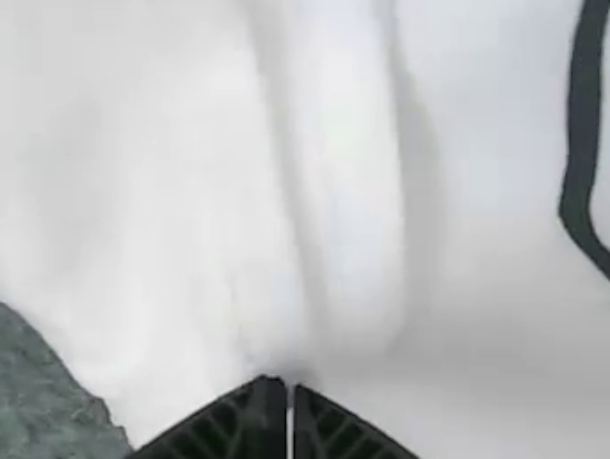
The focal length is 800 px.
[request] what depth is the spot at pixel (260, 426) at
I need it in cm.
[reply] 11.7 cm.
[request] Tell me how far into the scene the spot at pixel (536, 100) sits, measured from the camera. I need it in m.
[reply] 0.118 m.
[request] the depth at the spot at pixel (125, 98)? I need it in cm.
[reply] 12.9 cm.
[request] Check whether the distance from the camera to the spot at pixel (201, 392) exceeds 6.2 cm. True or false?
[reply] True.
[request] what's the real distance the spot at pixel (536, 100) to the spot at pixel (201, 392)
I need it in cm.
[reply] 8.1 cm.
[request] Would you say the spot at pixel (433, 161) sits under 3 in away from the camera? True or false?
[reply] False.
